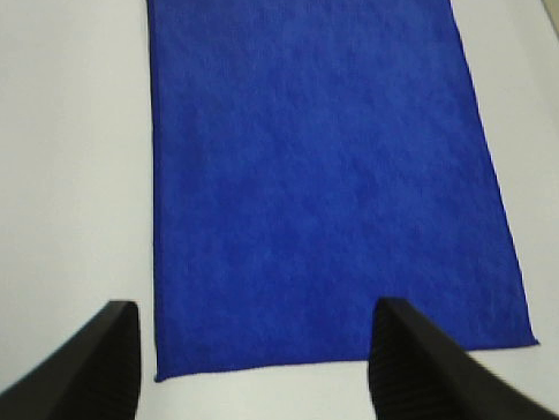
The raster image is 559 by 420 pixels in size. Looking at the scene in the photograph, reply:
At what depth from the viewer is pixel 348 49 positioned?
446mm

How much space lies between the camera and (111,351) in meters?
0.097

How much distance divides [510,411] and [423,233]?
0.363 metres

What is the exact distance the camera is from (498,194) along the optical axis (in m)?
0.489

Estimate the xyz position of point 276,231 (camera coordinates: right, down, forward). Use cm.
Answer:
(-0.2, 1.4, 37.7)

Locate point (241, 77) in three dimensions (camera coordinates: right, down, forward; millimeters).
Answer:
(-26, -91, 390)

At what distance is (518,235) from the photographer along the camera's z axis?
1.606ft

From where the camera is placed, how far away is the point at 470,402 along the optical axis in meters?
0.081

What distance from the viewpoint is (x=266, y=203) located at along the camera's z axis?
378 millimetres

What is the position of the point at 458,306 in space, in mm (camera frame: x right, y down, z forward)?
(131, 71, 430)

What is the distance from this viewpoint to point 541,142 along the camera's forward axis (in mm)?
540

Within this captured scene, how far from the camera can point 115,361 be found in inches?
3.93

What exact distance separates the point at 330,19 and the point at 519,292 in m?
0.263

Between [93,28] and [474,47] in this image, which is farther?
[474,47]

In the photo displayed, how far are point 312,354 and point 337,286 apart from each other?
0.051 meters

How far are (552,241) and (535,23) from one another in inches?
9.29

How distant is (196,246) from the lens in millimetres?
344

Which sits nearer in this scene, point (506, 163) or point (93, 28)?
point (93, 28)

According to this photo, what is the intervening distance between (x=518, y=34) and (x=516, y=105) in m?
0.088

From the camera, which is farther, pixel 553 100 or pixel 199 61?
pixel 553 100

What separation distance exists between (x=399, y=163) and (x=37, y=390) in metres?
0.389
